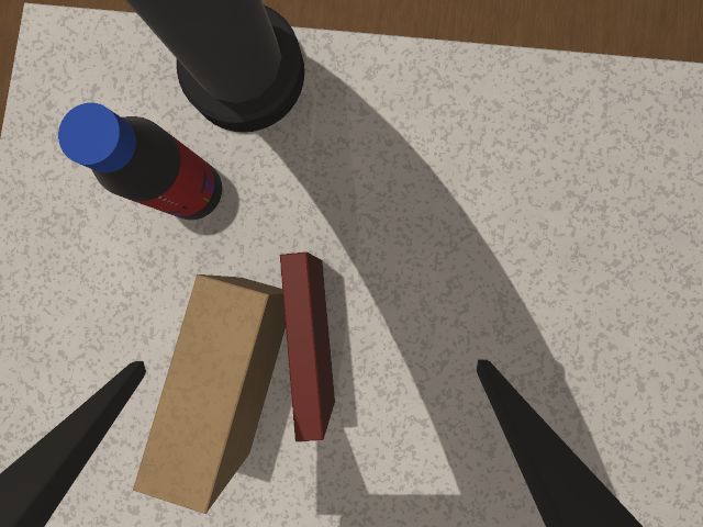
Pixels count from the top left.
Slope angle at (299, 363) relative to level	0 deg
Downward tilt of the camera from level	86 deg
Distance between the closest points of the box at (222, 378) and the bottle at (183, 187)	5.3 cm
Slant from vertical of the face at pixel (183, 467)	90 deg
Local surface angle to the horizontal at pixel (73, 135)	0 deg
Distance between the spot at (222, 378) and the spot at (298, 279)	6.5 cm
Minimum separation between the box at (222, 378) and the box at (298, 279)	0.6 cm
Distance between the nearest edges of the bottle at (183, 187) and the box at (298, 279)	7.6 cm
